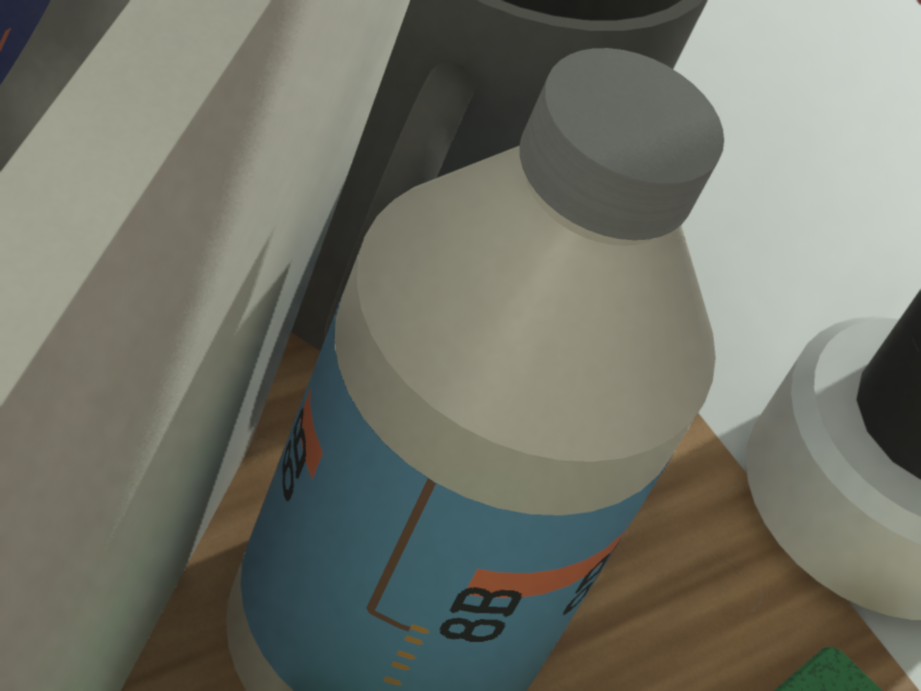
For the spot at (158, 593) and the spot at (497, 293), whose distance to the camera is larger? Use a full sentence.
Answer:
For the spot at (158, 593) versus the spot at (497, 293), the deeper object is the spot at (158, 593).
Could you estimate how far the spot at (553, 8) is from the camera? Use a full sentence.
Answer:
The distance from the camera to the spot at (553, 8) is 48.8 centimeters.
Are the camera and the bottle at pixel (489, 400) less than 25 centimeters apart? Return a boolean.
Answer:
false
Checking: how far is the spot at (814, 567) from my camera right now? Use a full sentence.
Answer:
The estimated depth of the spot at (814, 567) from the camera is 46.7 centimeters.
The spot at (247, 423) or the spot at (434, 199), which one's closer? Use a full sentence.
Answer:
Of the spot at (434, 199) and the spot at (247, 423), the one in front from the camera's view is the spot at (434, 199).
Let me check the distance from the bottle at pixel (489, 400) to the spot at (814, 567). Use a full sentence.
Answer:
Going straight from the bottle at pixel (489, 400) to the spot at (814, 567) covers 16.8 centimeters.
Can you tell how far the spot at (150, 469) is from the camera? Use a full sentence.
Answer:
From the viewpoint of this photo, the spot at (150, 469) is 28.5 centimeters away.
